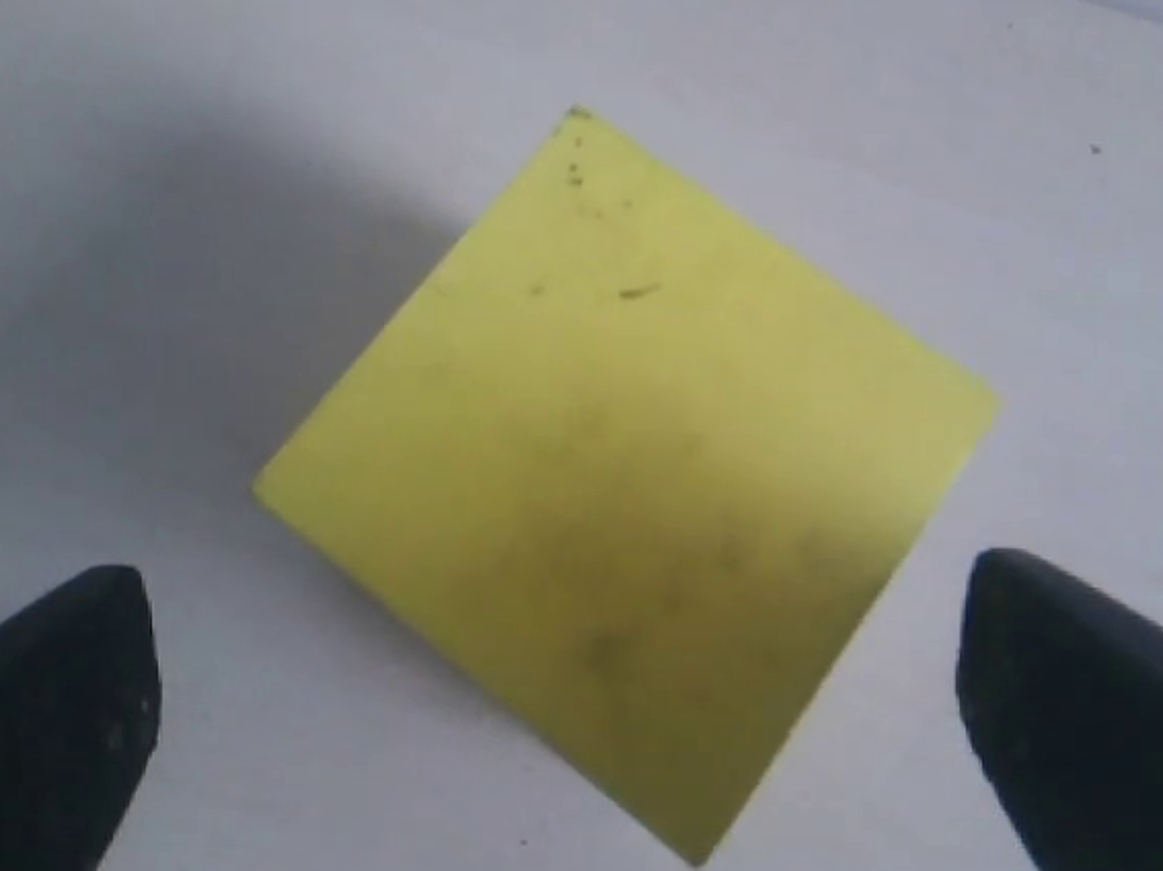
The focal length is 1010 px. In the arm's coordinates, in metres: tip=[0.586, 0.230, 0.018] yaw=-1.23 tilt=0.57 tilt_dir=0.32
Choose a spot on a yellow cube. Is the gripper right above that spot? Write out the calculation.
Yellow cube: at (631, 463)
Spot straight below the gripper: (557, 634)
Gap right in the picture ≈ 0.007 m
Gap up in the picture ≈ 0.019 m
Picture right, in the arm's axes = (cos(yaw), sin(yaw)) = (cos(-1.23), sin(-1.23)) = (0.334, -0.942)
Picture up, in the arm's axes = (-sin(yaw), cos(yaw)) = (0.942, 0.334)
Move = gap right * picture right + gap up * picture up = 0.007 * (0.334, -0.942) + 0.019 * (0.942, 0.334) = (0.020, 0.000) m
New position = tip + move = (0.586, 0.230) + (0.020, 0.000) = (0.606, 0.230) m
Length of the move = sqrt(0.020^2 + 0.000^2) = 0.02000 m
Lined up (within 0.02 m)? 0.02000 >= 0.02, so no
